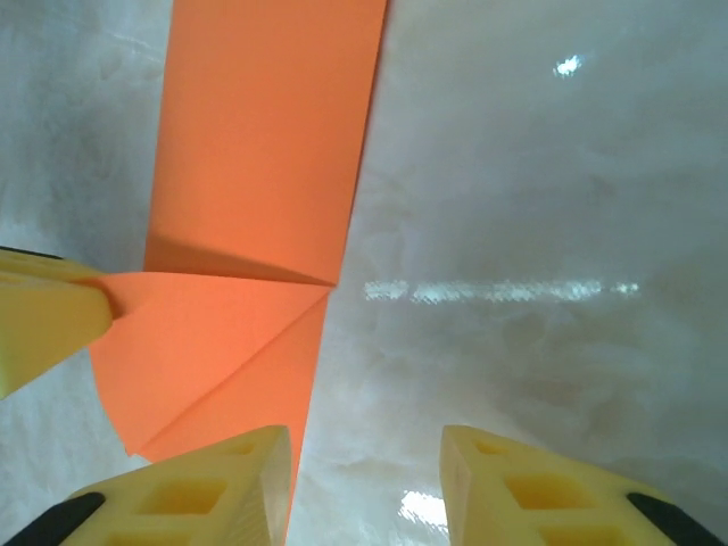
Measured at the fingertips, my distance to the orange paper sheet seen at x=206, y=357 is 0.087 m.
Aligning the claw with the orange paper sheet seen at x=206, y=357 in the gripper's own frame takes 0.057 m left and 0.023 m down.
